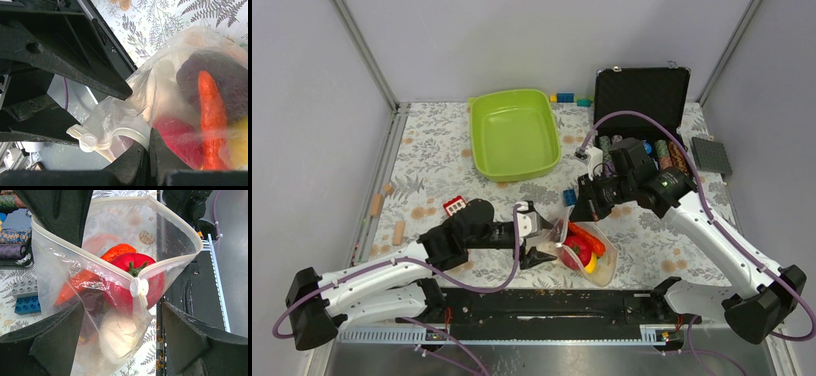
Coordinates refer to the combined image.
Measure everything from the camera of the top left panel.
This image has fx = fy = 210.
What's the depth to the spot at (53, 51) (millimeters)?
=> 145 mm, roughly.
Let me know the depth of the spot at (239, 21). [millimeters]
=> Roughly 300 mm.
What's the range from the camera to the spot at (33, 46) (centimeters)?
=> Maybe 14.2 cm.
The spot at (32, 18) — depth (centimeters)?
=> Around 15.0 cm.
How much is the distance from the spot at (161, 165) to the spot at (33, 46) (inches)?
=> ~4.4 in
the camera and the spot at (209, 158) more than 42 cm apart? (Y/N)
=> N
